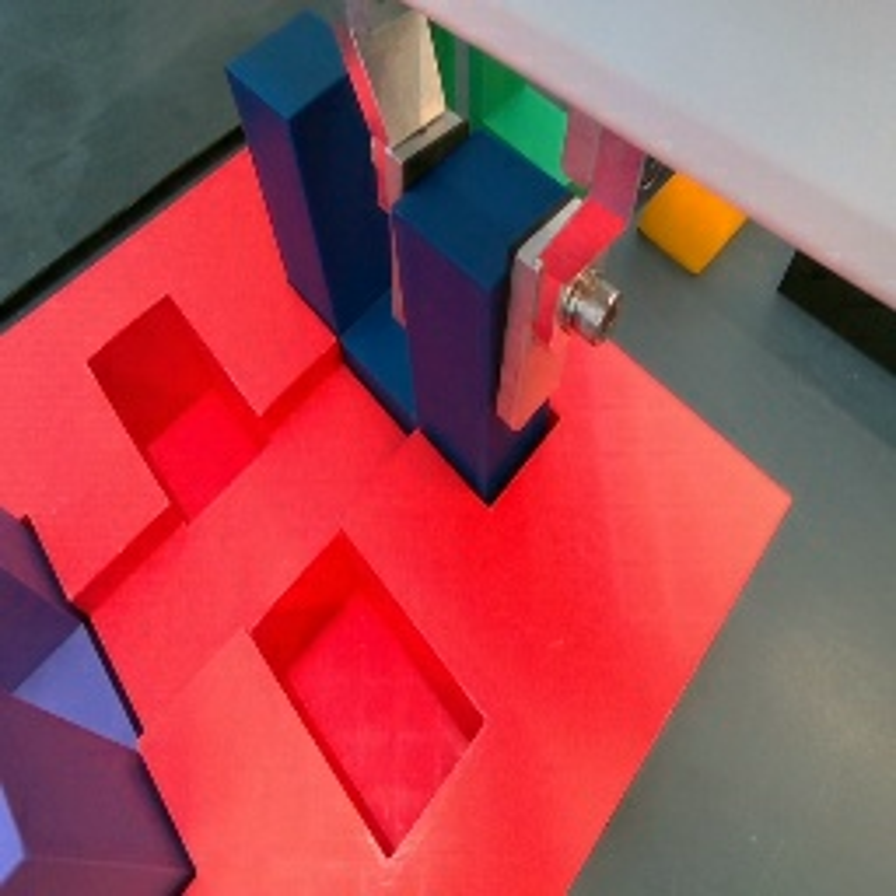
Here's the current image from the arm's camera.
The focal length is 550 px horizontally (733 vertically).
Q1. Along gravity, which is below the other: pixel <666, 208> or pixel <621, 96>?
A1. It's pixel <666, 208>.

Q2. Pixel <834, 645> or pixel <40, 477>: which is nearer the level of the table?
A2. Pixel <834, 645> is lower.

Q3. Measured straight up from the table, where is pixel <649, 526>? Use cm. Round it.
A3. It's 5 cm up.

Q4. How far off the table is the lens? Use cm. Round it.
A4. The camera is at 20 cm.

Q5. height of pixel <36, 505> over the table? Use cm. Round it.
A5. It's 5 cm up.

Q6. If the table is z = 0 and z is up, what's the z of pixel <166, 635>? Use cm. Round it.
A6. It's 4 cm up.

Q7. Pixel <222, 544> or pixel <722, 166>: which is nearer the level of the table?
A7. Pixel <222, 544> is lower.

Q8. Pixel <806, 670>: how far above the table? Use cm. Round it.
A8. Its height is 0 cm.

